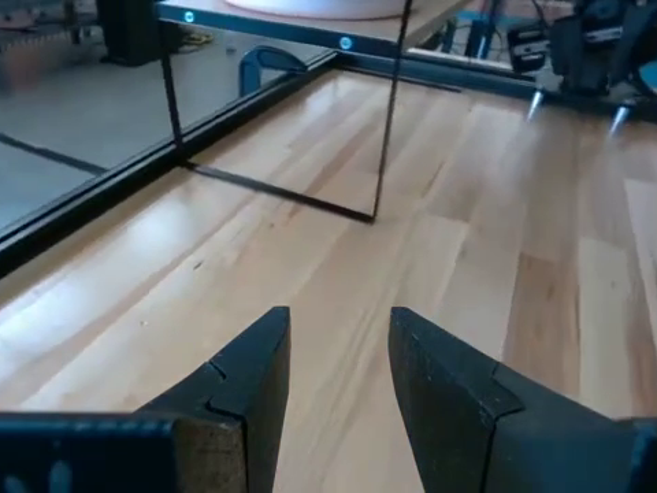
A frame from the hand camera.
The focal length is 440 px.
What's the straight distance from the point at (221, 70) over to the point at (18, 181), in centimetres? Answer: About 199.0 cm apart.
Does the camera see the point at (18, 181) from a shorter distance than the point at (420, 39)? Answer yes or no. Answer: no
What's the depth of the point at (4, 69) in this frame, in centimetres? Answer: 324.2 cm from the camera.
How far does the point at (371, 210) sit from the point at (420, 39), in centimetres? Answer: Around 14.2 cm.
What's the z-distance of the point at (412, 295) from the camera, in centimetres? Answer: Depth: 31.4 cm.
